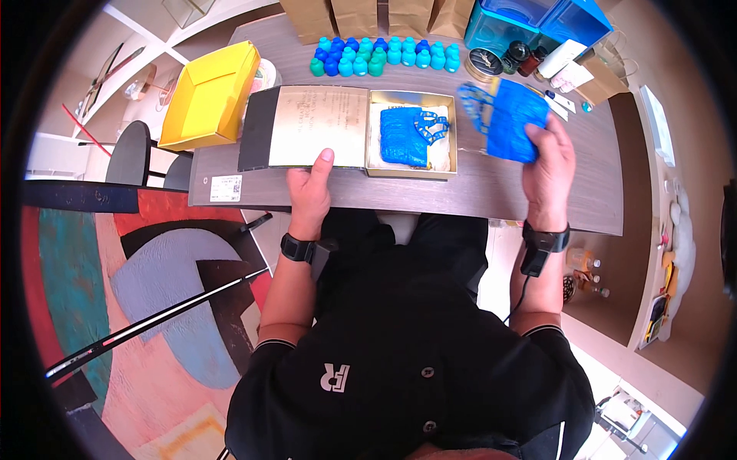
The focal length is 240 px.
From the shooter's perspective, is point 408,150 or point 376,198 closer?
point 408,150

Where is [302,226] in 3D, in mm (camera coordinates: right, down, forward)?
(-108, -18, 316)

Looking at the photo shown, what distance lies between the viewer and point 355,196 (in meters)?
0.37

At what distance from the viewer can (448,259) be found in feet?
1.52

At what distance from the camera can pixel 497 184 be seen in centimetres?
36.5

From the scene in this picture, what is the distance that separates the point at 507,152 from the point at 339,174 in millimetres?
254

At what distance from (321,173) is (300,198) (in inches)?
1.84

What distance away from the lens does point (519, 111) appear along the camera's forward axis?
7.70 inches

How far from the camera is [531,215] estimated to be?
0.889 ft

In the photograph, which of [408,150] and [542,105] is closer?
[542,105]

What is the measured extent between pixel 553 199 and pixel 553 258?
0.11 meters

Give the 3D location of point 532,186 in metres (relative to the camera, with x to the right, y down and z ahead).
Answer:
(0.187, -0.065, 0.242)

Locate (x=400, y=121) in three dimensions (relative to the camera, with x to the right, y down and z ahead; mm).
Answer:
(31, -178, 327)

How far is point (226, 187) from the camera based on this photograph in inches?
14.57

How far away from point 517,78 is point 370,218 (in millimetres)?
497

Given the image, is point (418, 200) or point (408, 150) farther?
point (418, 200)

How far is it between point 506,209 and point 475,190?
6.6cm

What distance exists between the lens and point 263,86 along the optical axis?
0.30 m

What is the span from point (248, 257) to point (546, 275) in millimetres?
1023

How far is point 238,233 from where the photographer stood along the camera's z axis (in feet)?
2.99

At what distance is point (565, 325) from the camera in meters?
0.62
